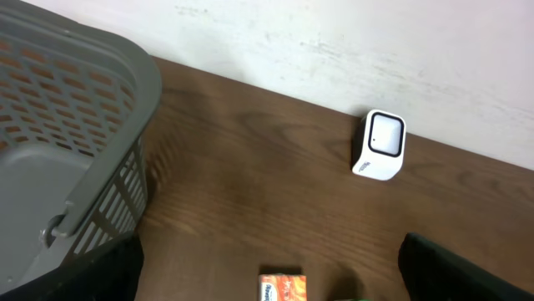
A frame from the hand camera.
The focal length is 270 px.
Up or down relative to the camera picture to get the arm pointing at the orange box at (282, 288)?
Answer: Direction: down.
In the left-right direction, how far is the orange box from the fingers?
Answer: That's 2.0 cm right.
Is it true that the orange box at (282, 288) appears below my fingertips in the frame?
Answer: Yes.
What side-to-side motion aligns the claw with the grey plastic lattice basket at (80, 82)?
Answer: Around 20.8 cm left.
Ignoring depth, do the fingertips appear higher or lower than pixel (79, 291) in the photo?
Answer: The fingertips are higher in the photo.
